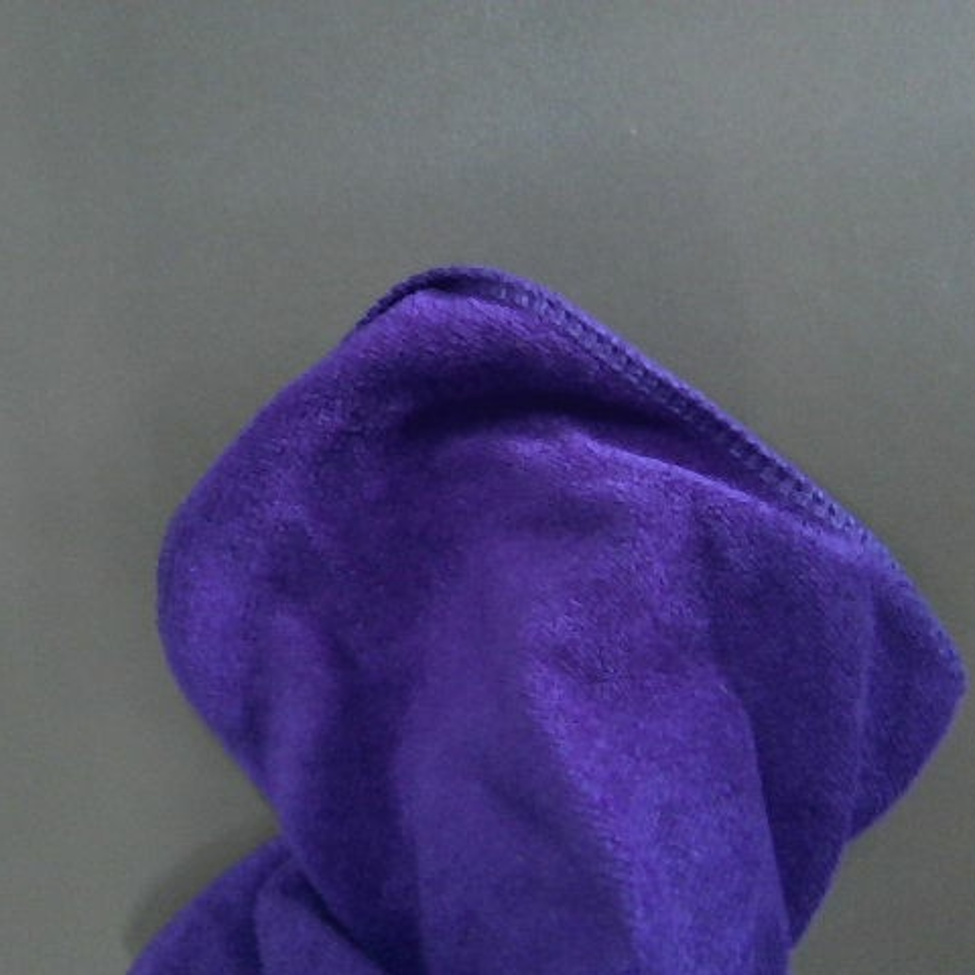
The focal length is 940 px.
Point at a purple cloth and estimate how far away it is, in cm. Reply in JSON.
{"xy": [569, 681], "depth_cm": 16.4}
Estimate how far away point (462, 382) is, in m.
0.190
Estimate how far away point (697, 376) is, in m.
0.201
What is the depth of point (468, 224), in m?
0.202
